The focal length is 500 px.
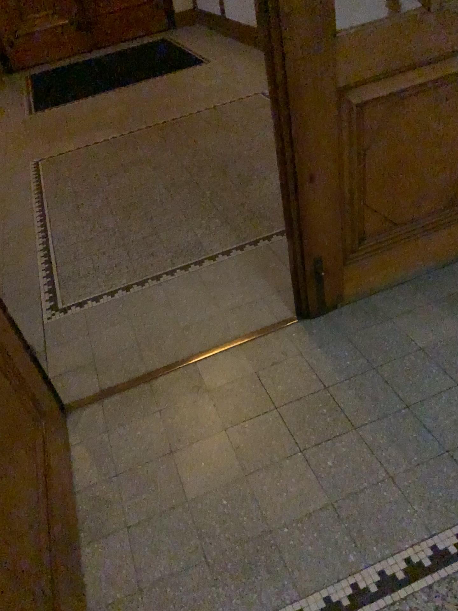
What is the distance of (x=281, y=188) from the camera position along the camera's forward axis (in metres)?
1.77

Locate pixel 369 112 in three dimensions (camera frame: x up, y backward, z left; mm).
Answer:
(636, -1719, -483)

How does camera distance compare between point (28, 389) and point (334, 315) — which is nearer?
point (28, 389)

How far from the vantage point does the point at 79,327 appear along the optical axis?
2418 millimetres

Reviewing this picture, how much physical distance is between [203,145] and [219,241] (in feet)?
4.79

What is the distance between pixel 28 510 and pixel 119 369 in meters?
0.92

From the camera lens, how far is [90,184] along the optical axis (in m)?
3.75

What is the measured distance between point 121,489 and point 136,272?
130cm

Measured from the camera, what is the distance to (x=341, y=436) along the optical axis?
1683 millimetres

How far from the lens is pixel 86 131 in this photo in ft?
15.8

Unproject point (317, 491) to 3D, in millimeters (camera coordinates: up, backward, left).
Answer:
(-589, -1542, -273)

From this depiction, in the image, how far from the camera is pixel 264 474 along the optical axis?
5.31 ft

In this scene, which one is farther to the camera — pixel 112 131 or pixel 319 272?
pixel 112 131

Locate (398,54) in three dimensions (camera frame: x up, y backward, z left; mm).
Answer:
(789, -1632, -551)

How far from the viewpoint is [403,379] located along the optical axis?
1.81m

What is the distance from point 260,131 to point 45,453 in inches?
124

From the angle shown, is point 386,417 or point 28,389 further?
point 386,417

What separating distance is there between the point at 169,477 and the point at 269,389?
0.49 meters

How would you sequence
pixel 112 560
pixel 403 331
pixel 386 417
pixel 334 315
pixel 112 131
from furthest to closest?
pixel 112 131 → pixel 334 315 → pixel 403 331 → pixel 386 417 → pixel 112 560

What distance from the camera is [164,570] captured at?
144 centimetres

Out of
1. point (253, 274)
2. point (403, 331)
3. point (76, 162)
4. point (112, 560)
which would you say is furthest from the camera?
point (76, 162)

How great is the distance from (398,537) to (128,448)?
926mm

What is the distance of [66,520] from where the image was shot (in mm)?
1457
